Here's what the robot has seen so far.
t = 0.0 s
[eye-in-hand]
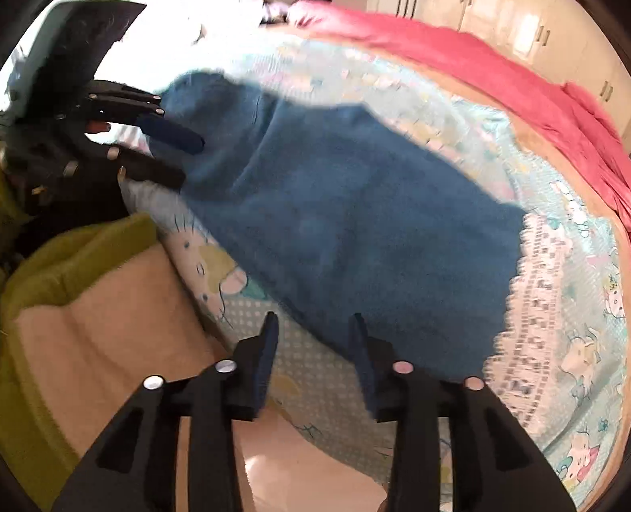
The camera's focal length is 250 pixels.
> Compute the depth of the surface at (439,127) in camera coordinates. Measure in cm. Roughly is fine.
roughly 28 centimeters
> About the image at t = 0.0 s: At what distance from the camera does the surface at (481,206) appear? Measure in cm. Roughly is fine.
roughly 19 centimeters
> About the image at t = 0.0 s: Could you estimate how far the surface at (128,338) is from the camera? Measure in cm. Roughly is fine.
roughly 13 centimeters
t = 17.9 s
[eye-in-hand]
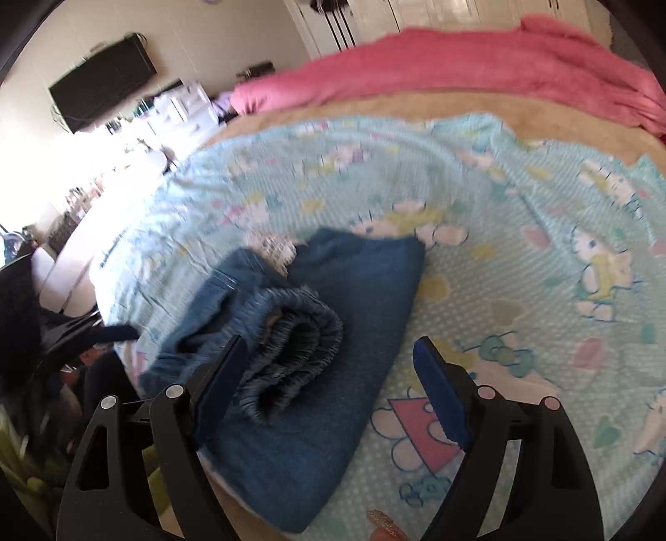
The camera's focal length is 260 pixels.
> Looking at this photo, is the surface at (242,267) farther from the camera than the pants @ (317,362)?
yes
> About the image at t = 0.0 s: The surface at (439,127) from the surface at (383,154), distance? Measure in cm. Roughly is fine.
roughly 16 centimeters
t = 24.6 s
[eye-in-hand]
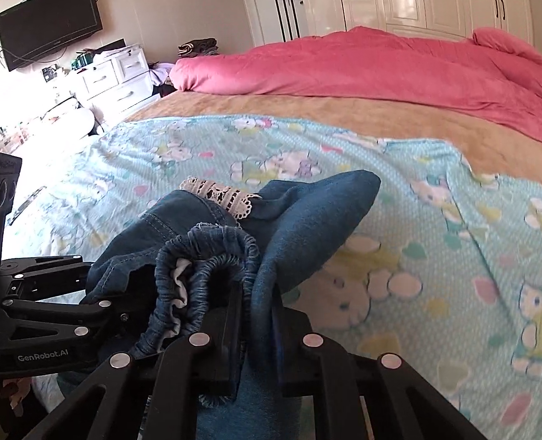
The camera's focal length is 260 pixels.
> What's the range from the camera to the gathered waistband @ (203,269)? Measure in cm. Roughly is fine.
roughly 13 centimeters
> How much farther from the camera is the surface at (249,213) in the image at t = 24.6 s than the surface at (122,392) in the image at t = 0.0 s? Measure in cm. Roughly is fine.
9 centimeters
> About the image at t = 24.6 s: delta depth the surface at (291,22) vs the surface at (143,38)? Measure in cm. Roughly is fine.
roughly 94 centimeters
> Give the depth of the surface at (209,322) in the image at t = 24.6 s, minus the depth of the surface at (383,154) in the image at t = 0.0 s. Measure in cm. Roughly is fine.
-12 centimeters
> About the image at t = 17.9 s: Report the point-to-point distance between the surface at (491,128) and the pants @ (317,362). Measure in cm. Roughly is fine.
roughly 36 centimeters
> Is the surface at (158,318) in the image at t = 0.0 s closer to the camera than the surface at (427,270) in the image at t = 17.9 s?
yes
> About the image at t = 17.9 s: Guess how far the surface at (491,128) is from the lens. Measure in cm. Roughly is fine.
roughly 26 centimeters
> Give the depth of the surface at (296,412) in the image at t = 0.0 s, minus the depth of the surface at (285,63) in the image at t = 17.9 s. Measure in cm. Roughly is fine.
-205 centimeters
